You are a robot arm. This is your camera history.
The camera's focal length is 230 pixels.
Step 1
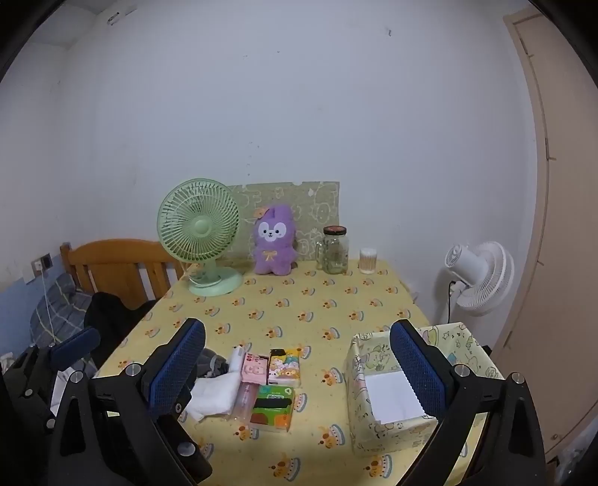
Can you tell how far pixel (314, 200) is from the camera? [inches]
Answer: 29.9 inches.
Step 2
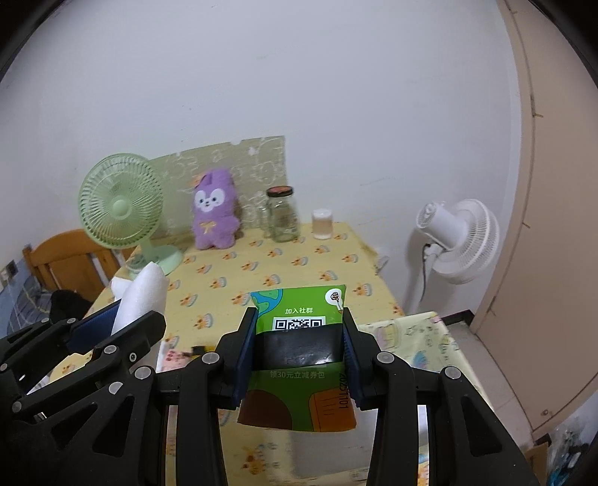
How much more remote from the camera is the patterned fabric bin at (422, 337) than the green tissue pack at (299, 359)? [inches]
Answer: 6.0 inches.
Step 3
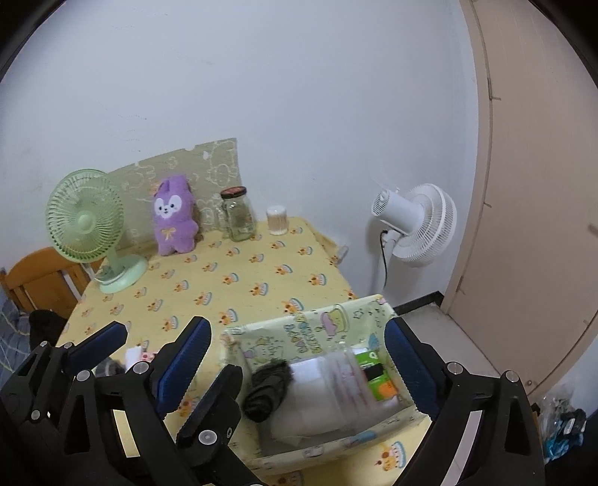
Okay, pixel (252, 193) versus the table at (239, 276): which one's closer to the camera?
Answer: The table at (239, 276).
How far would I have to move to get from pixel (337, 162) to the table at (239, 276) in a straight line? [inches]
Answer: 19.3 inches.
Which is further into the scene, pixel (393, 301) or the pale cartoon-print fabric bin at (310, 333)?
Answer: Pixel (393, 301).
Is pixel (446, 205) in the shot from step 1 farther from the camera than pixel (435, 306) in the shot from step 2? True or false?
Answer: False.
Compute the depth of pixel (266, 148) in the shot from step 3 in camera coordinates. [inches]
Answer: 24.9 inches.
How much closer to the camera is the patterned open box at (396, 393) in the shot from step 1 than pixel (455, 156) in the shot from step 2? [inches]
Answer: 14.0 inches.
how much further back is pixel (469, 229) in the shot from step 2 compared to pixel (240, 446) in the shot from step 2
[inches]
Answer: 14.3 inches.
